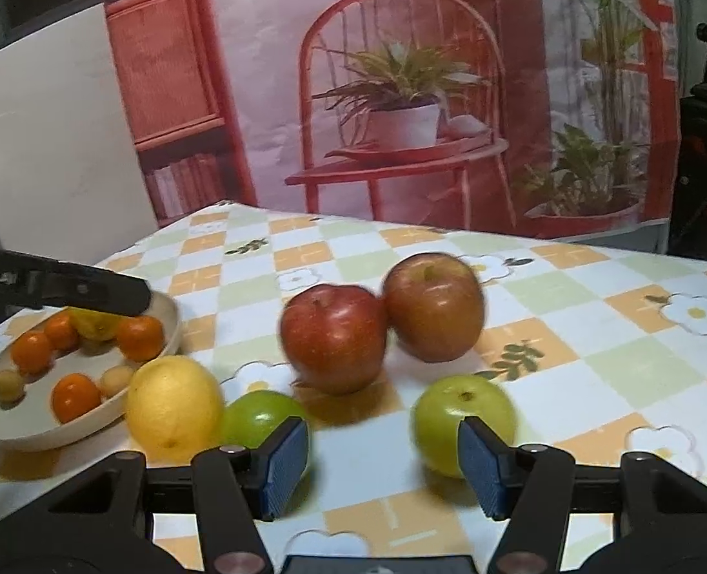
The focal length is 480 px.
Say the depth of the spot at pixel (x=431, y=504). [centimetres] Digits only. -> 19
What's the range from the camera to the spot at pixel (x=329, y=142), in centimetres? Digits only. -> 89
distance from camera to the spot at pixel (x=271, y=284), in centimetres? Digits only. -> 42
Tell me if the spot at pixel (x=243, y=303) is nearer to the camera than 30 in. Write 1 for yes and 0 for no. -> 1
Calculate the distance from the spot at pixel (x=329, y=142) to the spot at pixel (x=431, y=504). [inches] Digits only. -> 31
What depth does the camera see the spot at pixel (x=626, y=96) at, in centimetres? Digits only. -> 92
